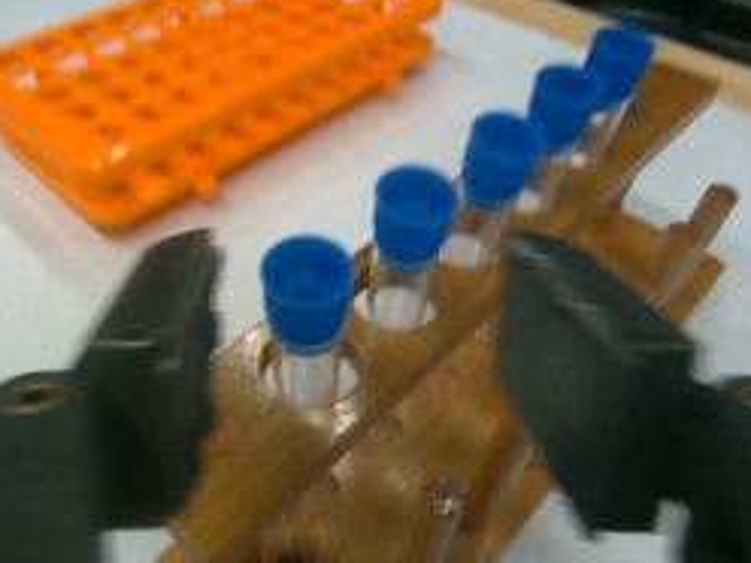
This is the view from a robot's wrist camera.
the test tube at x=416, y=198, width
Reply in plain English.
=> About 0.5in, judging by the image.
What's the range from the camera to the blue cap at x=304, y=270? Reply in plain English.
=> Approximately 4.3in.
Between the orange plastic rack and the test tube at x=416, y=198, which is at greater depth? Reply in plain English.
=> The orange plastic rack, I'd say.
